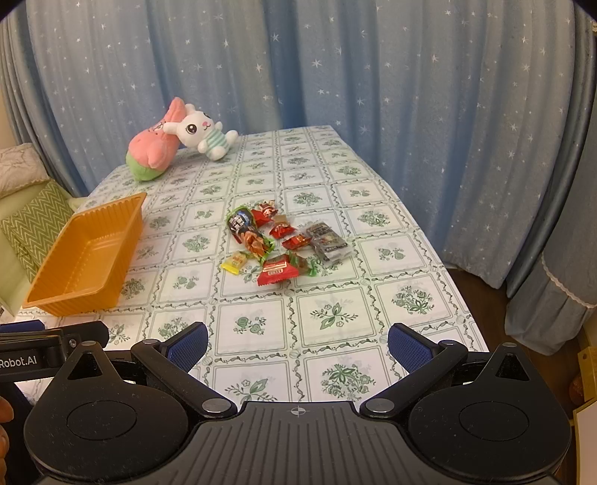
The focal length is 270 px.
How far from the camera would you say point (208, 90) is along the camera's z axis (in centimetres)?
83.4

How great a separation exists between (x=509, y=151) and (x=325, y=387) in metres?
1.11

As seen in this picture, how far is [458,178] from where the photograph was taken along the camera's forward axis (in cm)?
94.8

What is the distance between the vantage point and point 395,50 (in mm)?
660

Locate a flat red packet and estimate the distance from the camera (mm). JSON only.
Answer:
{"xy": [278, 272], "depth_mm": 344}

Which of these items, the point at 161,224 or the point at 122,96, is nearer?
the point at 161,224

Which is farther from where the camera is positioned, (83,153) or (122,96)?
(83,153)

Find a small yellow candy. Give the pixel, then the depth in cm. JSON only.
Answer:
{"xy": [234, 262], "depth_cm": 39.7}

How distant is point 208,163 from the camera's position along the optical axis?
0.71 metres

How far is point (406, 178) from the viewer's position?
97.6cm

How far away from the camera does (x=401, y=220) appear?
0.44m

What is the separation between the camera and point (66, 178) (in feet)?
3.70

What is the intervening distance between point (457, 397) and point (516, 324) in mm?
1349

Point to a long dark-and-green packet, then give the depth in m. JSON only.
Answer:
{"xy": [248, 233], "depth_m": 0.402}

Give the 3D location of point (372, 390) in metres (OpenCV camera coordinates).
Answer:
(0.076, 0.133, 0.252)

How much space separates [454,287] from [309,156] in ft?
1.55

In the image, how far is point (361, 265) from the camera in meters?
0.38

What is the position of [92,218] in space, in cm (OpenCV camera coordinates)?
(-44.7, -8.7, 48.5)

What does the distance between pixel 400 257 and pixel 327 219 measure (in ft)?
0.47
